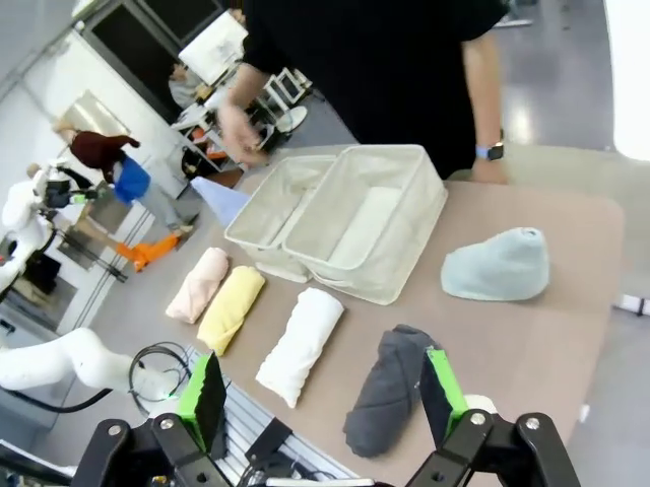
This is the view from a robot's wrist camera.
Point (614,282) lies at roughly 0.4 meters from the camera.
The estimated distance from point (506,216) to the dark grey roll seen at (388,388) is 0.4 meters.
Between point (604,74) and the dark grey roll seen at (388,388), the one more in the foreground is the dark grey roll seen at (388,388).
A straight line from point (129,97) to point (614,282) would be 4.5 meters long.
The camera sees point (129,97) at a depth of 3.6 meters.
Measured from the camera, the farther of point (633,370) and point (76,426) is point (76,426).
